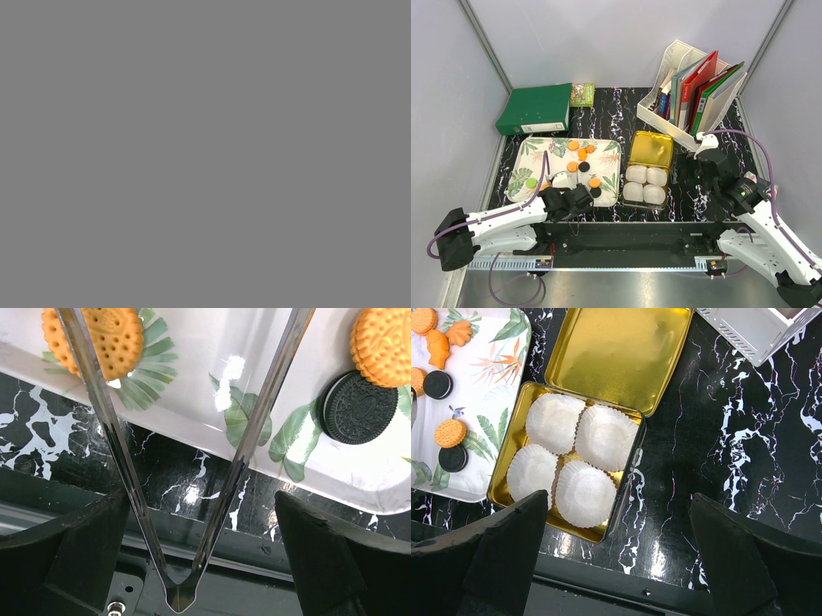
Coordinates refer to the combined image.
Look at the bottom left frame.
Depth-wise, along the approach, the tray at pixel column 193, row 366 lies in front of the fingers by 2.1 in.
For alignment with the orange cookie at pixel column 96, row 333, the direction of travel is left.
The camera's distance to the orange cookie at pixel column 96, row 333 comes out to 4.9 in.
